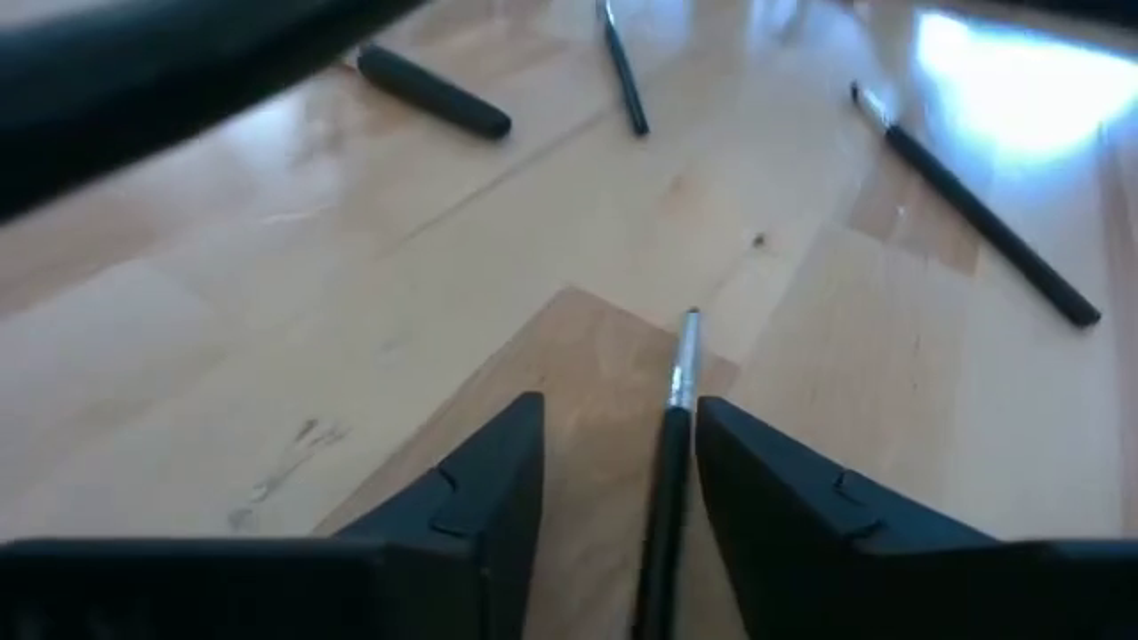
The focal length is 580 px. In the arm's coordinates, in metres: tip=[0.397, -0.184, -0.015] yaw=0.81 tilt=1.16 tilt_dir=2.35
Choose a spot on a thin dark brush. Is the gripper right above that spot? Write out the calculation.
Thin dark brush: pixel (671, 466)
Where the gripper would land: (626, 426)
Offset right in the picture: about 0.008 m
Offset up in the picture: about -0.008 m
Picture right, in the arm's axes = (cos(yaw), sin(yaw)) = (cos(0.81), sin(0.81)) = (0.689, 0.724)
Picture up, in the arm's axes = (-sin(yaw), cos(yaw)) = (-0.724, 0.689)
Move = offset right * picture right + offset up * picture up = 0.008 * (0.689, 0.724) + (-0.008) * (-0.724, 0.689) = (0.011, 0.000) m
Goal = tip + move = (0.397, -0.184) + (0.011, 0.000) = (0.408, -0.184) m
Distance to move = sqrt(0.011^2 + 0.000^2) = 0.011 m
Lined up (within 0.02 m)? 0.011 < 0.02, so yes
